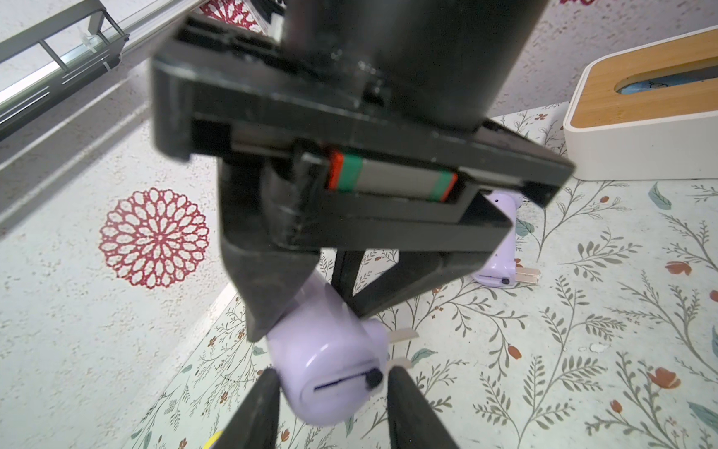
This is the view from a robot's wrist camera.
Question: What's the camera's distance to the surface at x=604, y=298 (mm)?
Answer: 232 mm

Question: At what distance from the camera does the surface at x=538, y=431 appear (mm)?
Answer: 201 mm

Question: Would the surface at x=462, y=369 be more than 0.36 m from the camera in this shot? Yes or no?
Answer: no

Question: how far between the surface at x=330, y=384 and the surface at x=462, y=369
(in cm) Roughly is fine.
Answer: 20 cm

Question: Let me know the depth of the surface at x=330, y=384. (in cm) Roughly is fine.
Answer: 9 cm

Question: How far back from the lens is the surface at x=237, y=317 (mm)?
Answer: 476 mm

